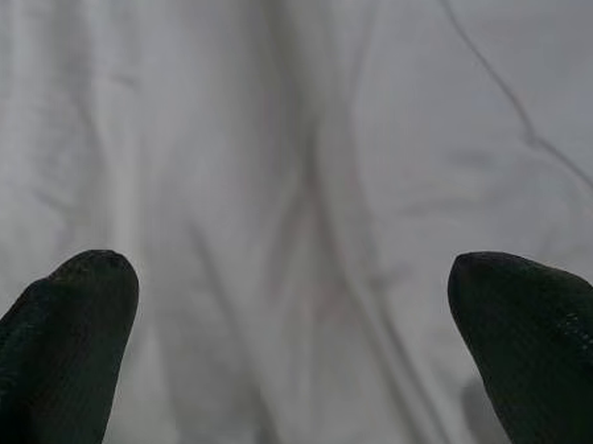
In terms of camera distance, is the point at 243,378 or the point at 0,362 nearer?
the point at 0,362

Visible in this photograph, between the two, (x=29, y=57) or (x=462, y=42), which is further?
(x=29, y=57)

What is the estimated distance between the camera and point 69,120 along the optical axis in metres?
0.28

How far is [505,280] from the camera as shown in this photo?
0.09 m

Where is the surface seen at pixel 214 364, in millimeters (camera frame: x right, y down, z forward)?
(-33, 57, 213)

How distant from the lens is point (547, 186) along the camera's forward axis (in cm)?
19.4

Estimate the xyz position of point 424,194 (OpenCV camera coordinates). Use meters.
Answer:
(0.049, -0.010, 0.208)

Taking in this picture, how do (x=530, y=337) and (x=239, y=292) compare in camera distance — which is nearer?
(x=530, y=337)

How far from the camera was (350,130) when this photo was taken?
0.754ft

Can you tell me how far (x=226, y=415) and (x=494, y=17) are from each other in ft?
0.64

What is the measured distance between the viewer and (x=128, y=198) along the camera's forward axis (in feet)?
0.79

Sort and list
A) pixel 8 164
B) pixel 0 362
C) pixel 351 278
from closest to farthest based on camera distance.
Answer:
pixel 0 362 → pixel 351 278 → pixel 8 164

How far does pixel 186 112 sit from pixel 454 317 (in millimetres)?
173

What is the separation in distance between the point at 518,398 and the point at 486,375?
1.0cm

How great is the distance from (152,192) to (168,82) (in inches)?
2.26

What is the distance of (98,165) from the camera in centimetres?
25.8

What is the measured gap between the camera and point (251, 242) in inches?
8.72

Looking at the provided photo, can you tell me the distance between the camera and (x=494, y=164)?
0.20 m

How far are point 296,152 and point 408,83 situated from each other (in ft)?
0.18

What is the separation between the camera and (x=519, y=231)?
19.1 cm

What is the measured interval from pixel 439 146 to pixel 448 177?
1.5 cm

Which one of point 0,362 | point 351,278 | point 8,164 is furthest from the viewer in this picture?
point 8,164

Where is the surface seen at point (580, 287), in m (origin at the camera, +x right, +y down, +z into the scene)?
(0.041, 0.010, 0.080)
